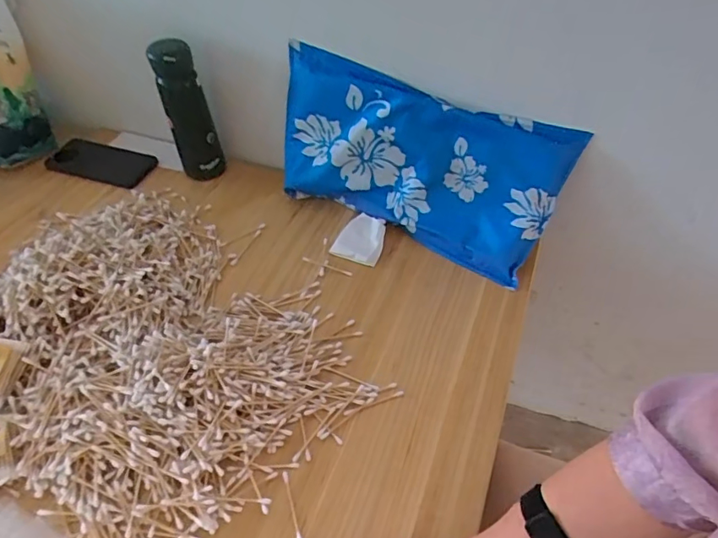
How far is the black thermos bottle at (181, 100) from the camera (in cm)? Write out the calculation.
Opposite edges: (163, 38), (208, 180)
Real size across the view: about 20.2 cm
Apparent size = sqrt((208 - 163)^2 + (180 - 38)^2) = 149 px
Focal length: about 500 px
Distance = focal length * real size / apparent size = 500 * 20.2 / 149 = 67.8 cm
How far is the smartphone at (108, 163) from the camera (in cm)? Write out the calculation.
Opposite edges: (54, 152), (149, 174)
Real size across the view: about 14.7 cm
Apparent size = sqrt((149 - 54)^2 + (174 - 152)^2) = 98 px
Distance = focal length * real size / apparent size = 500 * 14.7 / 98 = 75.0 cm
